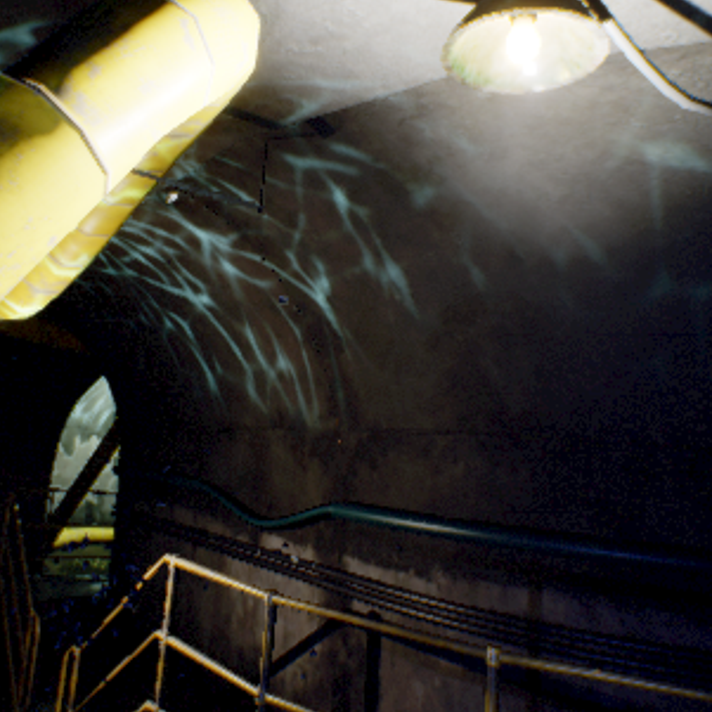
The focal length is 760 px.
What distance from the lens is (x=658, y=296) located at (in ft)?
14.1

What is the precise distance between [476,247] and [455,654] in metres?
2.57

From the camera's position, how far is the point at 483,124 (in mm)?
3885

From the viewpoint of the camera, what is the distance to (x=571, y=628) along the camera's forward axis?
181 inches

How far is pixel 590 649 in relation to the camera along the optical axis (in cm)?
454

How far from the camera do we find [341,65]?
3.40 meters

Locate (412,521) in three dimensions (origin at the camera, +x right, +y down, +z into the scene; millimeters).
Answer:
(354, 1096, 5229)

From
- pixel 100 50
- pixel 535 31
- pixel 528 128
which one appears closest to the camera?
pixel 100 50

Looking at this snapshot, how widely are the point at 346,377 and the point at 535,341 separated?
1676 millimetres

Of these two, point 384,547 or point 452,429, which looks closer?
point 452,429

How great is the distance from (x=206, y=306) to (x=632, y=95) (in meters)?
4.35

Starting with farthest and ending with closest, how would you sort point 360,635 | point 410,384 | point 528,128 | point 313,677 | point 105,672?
1. point 105,672
2. point 313,677
3. point 360,635
4. point 410,384
5. point 528,128

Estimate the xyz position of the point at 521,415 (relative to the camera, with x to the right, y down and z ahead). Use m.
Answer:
(1.00, 0.35, 4.86)

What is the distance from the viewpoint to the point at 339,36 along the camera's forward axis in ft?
10.4

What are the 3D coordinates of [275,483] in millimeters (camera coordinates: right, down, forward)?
(-751, 1134, 6856)

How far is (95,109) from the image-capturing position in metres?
1.89

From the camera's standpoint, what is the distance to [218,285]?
651cm

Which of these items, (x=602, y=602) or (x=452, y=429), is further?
(x=452, y=429)

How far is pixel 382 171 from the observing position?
4401 mm

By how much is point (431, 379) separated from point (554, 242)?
4.28 feet

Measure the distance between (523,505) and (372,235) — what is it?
1.92 meters

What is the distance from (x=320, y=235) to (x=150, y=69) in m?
3.15

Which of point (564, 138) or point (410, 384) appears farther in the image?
point (410, 384)
